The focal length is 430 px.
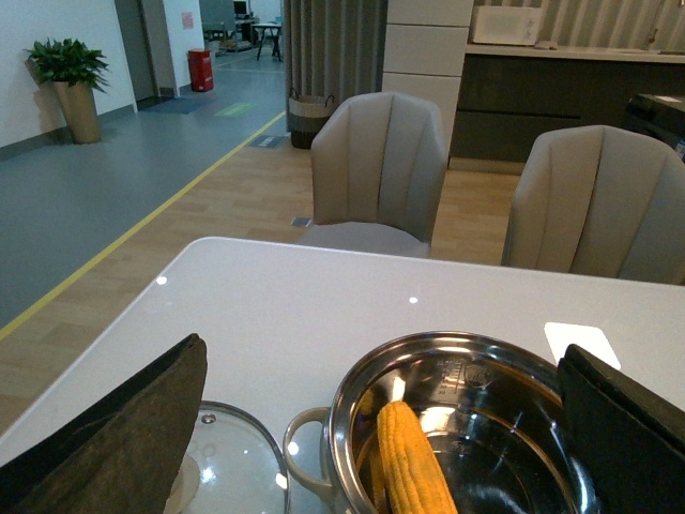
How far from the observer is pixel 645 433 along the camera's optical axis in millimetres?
75

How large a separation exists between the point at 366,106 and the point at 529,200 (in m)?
0.687

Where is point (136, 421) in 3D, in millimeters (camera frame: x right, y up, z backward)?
(-34, -26, -71)

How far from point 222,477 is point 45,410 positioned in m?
0.250

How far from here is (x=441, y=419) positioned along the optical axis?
0.426 m

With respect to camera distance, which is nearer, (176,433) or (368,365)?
(176,433)

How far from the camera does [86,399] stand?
527mm

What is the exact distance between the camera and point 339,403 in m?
0.357

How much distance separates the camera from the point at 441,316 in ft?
2.269

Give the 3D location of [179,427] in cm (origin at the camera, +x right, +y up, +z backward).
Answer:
(-3.3, -3.3, -8.6)

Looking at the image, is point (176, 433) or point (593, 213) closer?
point (176, 433)

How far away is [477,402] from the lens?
419mm

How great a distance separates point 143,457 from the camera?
0.074m

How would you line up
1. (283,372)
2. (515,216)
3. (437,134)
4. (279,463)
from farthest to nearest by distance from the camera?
1. (437,134)
2. (515,216)
3. (283,372)
4. (279,463)

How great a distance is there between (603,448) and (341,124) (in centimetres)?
150.7

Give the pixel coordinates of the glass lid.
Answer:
(218, 460)

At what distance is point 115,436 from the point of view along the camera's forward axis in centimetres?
6.7

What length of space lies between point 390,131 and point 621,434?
4.976 feet
